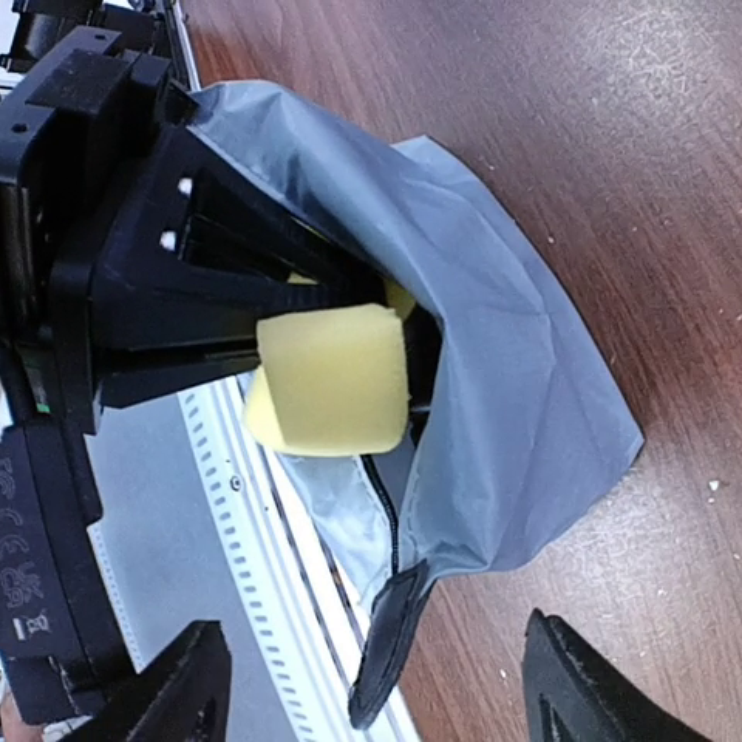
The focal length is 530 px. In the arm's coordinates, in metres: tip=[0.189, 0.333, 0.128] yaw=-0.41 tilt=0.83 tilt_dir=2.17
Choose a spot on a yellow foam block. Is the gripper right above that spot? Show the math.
Yellow foam block: at (330, 390)
Spot straight below the gripper: (414, 626)
Gap right in the image ≈ -0.023 m
Gap up in the image ≈ 0.050 m
Image right, in the arm's axes = (cos(yaw), sin(yaw)) = (cos(-0.41), sin(-0.41)) = (0.917, -0.399)
Image up, in the arm's axes = (-sin(yaw), cos(yaw)) = (0.399, 0.917)
Move = gap right × image right + gap up × image up = -0.023 × (0.917, -0.399) + 0.050 × (0.399, 0.917) = (-0.001, 0.055) m
New position = tip + move = (0.189, 0.333) + (-0.001, 0.055) = (0.188, 0.388) m
Distance to move = √((-0.001)² + 0.055²) = 0.055 m
Lined up (within 0.02 m)? 0.055 ≥ 0.02, so no
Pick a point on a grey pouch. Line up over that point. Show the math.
Grey pouch: at (487, 509)
Spot straight below the gripper: (414, 626)
Gap right in the image ≈ 0.009 m
Gap up in the image ≈ 0.025 m
Image right, in the arm's axes = (cos(yaw), sin(yaw)) = (cos(-0.41), sin(-0.41)) = (0.917, -0.399)
Image up, in the arm's axes = (-sin(yaw), cos(yaw)) = (0.399, 0.917)
Move = gap right × image right + gap up × image up = 0.009 × (0.917, -0.399) + 0.025 × (0.399, 0.917) = (0.018, 0.019) m
New position = tip + move = (0.189, 0.333) + (0.018, 0.019) = (0.207, 0.352) m
Distance to move = √(0.018² + 0.019²) = 0.026 m
Already lined up (within 0.02 m)? 0.026 ≥ 0.02, so no
